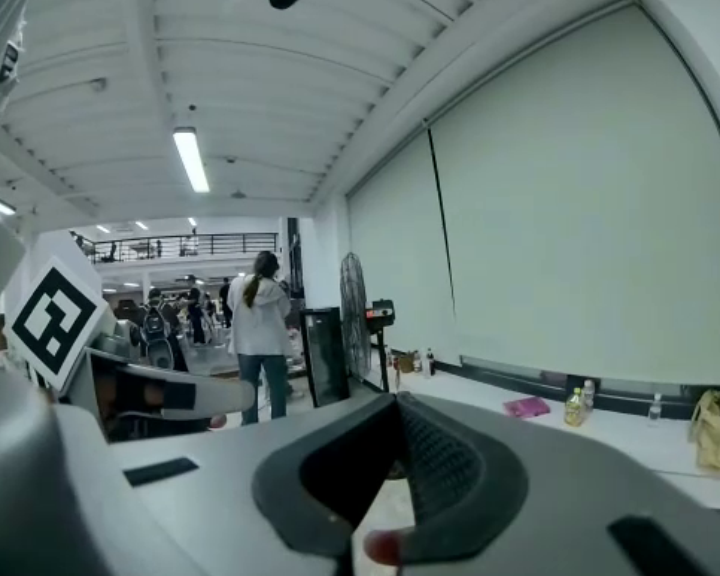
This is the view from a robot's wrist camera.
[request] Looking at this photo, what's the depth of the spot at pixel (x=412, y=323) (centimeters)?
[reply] Its depth is about 203.9 cm.
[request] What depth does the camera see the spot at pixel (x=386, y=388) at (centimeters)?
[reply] Looks like 133.7 cm.
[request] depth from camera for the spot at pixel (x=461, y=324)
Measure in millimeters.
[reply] I'd estimate 1503 mm.
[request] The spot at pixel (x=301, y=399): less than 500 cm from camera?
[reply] Yes
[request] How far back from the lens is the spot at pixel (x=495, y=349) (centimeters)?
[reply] 125.0 cm, roughly.
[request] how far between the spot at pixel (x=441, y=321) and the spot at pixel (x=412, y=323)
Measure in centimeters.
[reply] The distance is about 39.0 cm.
